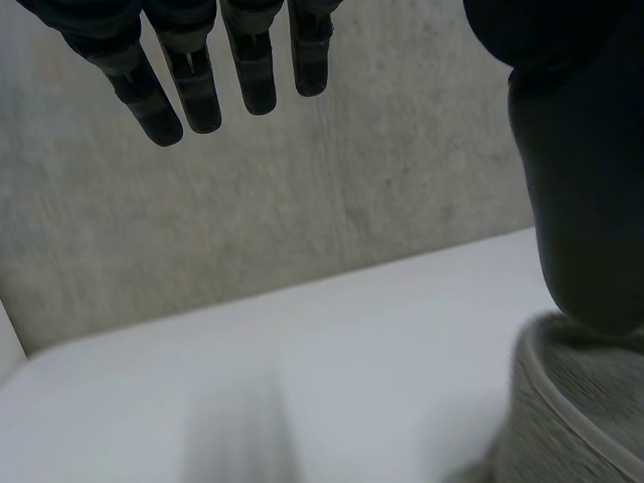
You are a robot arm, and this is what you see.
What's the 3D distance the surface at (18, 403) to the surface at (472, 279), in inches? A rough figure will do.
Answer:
26 in
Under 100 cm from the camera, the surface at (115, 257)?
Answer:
Yes
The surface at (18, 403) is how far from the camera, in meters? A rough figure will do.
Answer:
0.51 m
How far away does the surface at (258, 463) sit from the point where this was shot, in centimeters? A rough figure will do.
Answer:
35 cm
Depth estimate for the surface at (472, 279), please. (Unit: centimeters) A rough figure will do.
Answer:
63 cm
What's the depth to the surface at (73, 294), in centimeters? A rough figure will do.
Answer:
64 cm
